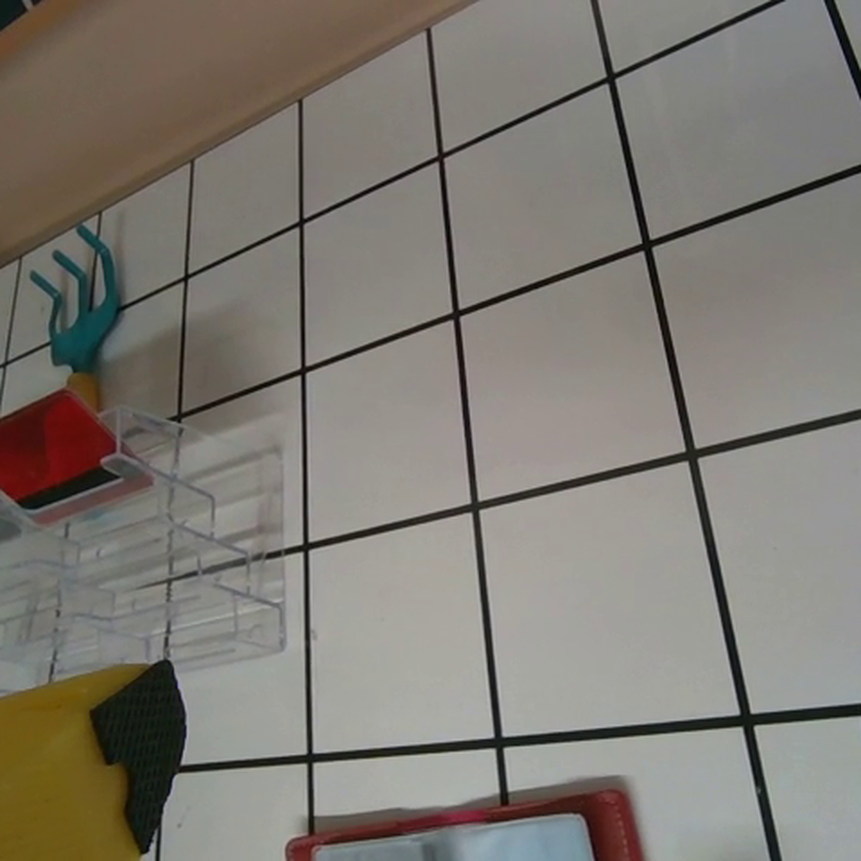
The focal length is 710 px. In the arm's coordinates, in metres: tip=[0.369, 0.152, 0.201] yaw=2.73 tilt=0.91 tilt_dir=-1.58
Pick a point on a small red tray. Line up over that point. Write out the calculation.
Small red tray: pixel (607, 811)
Spot straight below the gripper: (759, 695)
Error right in the picture ~ -0.058 m
Error up in the picture ~ -0.040 m
Picture right, in the arm's axes = (cos(yaw), sin(yaw)) = (cos(2.73), sin(2.73)) = (-0.916, 0.400)
Picture up, in the arm's axes = (-sin(yaw), cos(yaw)) = (-0.400, -0.916)
Move = error right * picture right + error up * picture up = -0.058 * (-0.916, 0.400) + (-0.040) * (-0.400, -0.916) = (0.069, 0.013) m
New position = tip + move = (0.369, 0.152) + (0.069, 0.013) = (0.438, 0.165) m
Distance to move = sqrt(0.069**2 + 0.013**2) = 0.070 m
Lined up to begin with (within 0.02 m)? 0.070 >= 0.02, so no
